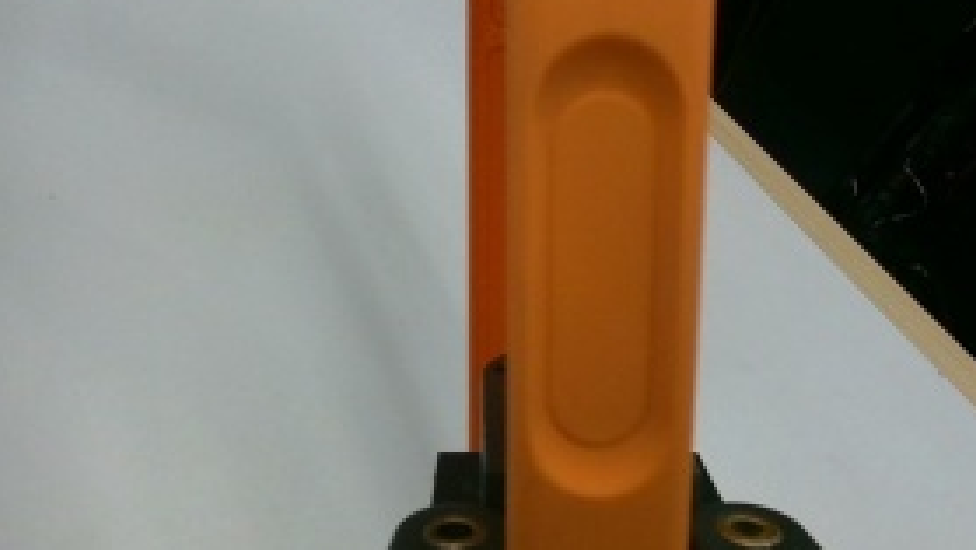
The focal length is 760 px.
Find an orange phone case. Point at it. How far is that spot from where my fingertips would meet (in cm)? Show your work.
Where the fingertips would meet: at (555, 410), depth ≈ 11.2 cm
Orange phone case: at (606, 19), depth ≈ 4.6 cm
Forward = object depth − fingertip depth = 4.6 − 11.2 = -6.6 cm
Right of the fingertips ≈ -0.2 cm
Down from the fingertips ≈ -2.8 cm
Straight-line distance = √(forward² + right² + down²) = √((-6.6)² + (-0.2)² + (-2.8)²) = 7.2 cm
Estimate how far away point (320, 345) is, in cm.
26.1
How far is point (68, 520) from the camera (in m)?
0.190
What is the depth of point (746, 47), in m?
1.537
